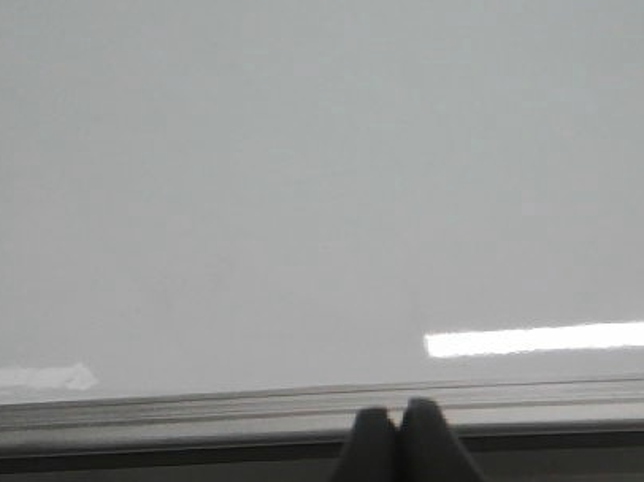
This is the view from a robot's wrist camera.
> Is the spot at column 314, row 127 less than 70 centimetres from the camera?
yes
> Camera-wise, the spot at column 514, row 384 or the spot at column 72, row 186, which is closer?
the spot at column 514, row 384
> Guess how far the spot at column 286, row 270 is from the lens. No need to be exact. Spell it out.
thirty-two centimetres
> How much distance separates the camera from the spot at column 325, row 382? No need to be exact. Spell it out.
thirty-one centimetres
